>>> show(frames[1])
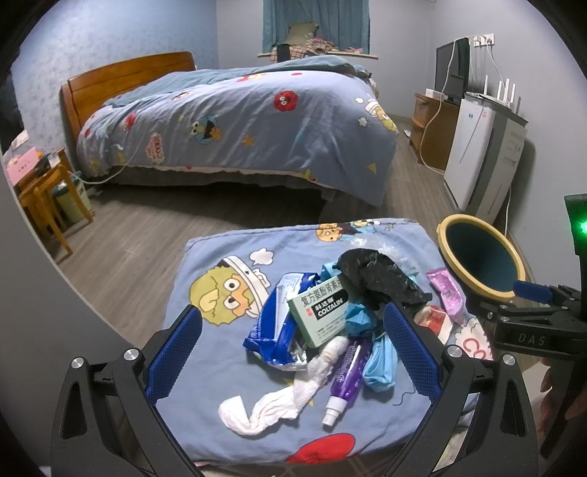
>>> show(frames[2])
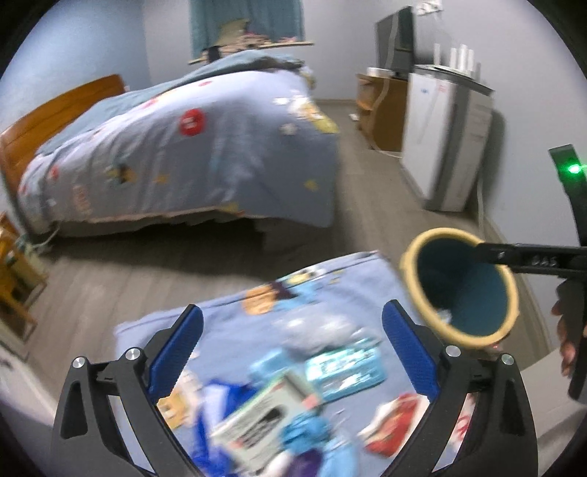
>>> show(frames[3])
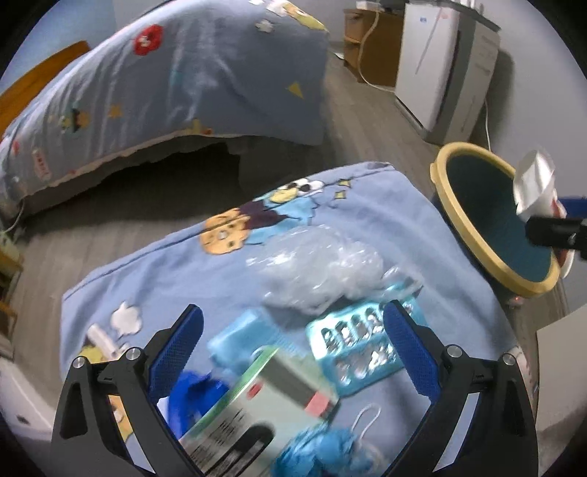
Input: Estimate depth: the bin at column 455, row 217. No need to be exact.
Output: 0.19 m.
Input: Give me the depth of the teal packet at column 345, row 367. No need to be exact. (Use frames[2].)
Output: Roughly 0.26 m.
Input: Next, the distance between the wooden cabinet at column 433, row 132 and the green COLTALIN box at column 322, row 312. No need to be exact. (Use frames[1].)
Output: Roughly 1.50 m.
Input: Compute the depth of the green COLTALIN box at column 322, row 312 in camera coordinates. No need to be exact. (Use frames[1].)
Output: Depth: 0.28 m.
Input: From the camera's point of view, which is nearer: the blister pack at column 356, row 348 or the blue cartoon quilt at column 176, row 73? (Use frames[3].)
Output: The blister pack is nearer.
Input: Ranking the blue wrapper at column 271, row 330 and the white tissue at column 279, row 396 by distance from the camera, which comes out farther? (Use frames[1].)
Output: The blue wrapper is further away.
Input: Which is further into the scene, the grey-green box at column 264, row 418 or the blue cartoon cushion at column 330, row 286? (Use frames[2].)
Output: The blue cartoon cushion lies farther out.
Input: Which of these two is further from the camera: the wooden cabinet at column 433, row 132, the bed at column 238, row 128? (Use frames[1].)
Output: It would be the wooden cabinet.
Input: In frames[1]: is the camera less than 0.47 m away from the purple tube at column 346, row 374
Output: yes
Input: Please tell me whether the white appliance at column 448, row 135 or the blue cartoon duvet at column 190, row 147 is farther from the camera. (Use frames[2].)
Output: The white appliance, by depth.
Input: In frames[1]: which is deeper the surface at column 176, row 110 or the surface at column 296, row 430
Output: The surface at column 176, row 110, it's more distant.
